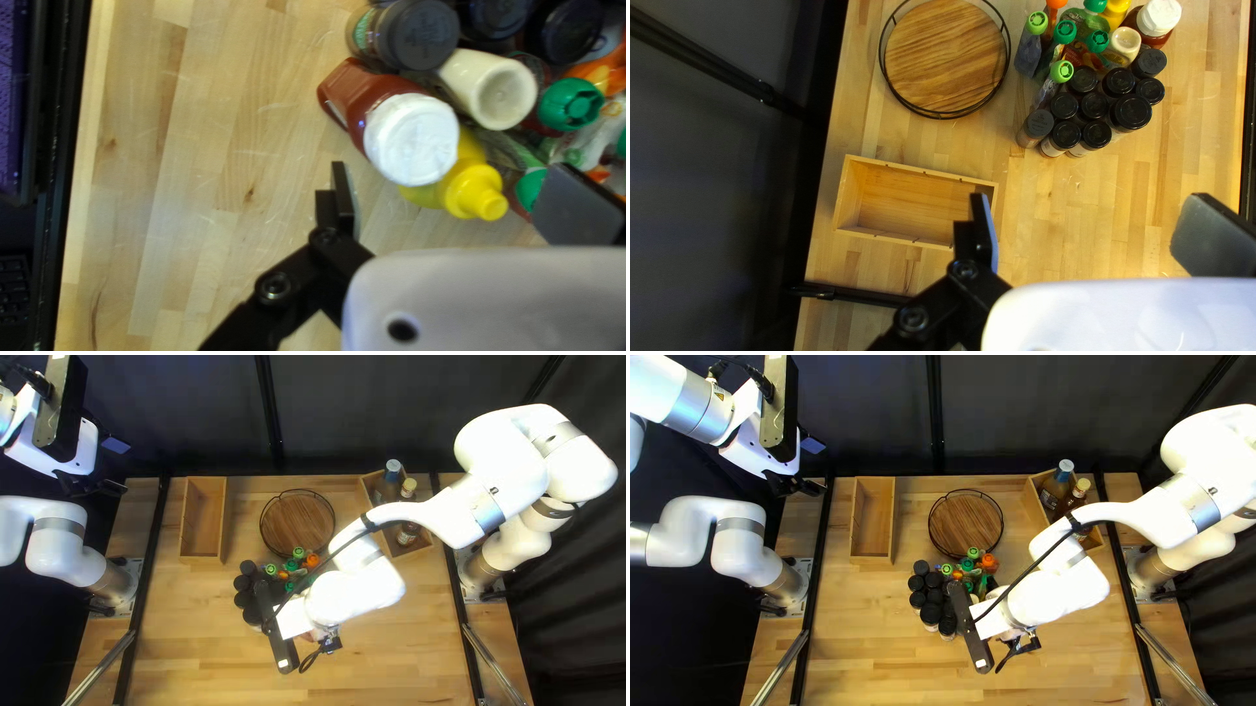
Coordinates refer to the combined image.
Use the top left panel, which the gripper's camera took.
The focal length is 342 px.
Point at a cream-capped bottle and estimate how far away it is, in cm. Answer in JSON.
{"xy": [499, 90], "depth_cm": 20.3}
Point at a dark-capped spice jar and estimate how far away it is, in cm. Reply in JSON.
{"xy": [420, 36], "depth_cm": 20.4}
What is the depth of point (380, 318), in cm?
7.5
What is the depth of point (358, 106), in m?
0.215
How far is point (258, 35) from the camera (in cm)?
29.4
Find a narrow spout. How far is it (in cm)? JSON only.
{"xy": [482, 188], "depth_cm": 21.4}
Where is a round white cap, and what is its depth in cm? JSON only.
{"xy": [412, 139], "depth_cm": 18.9}
